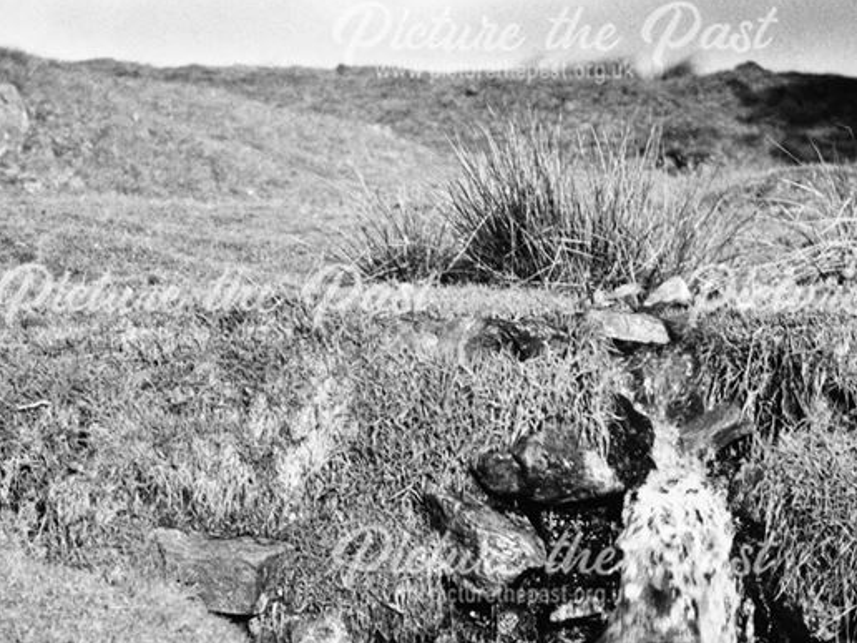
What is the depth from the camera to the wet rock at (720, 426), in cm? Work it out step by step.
Opposite edges: (683, 446), (744, 409)
Actual size across the view ≈ 30.2 cm
Size in pixels = √((744 − 683)² + (446 − 409)²) = 71 px
Focal length ≈ 1490 px
Depth = focal length × actual size / size in pixels = 1490 × 30.2 / 71 = 633.8 cm
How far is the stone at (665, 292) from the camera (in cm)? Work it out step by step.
Opposite edges: (644, 299), (693, 296)
Actual size across the view ≈ 23.5 cm
Size in pixels = √((693 − 644)² + (299 − 296)²) = 49 px
Depth = focal length × actual size / size in pixels = 1490 × 23.5 / 49 = 714.6 cm
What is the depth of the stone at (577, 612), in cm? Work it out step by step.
Opposite edges: (549, 614), (605, 605)
Actual size across the view ≈ 22.9 cm
Size in pixels = √((605 − 549)² + (614 − 605)²) = 57 px
Depth = focal length × actual size / size in pixels = 1490 × 22.9 / 57 = 598.6 cm
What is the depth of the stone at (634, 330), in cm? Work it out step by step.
Opposite edges: (592, 324), (668, 332)
Actual size across the view ≈ 34.1 cm
Size in pixels = √((668 − 592)² + (332 − 324)²) = 76 px
Depth = focal length × actual size / size in pixels = 1490 × 34.1 / 76 = 668.5 cm
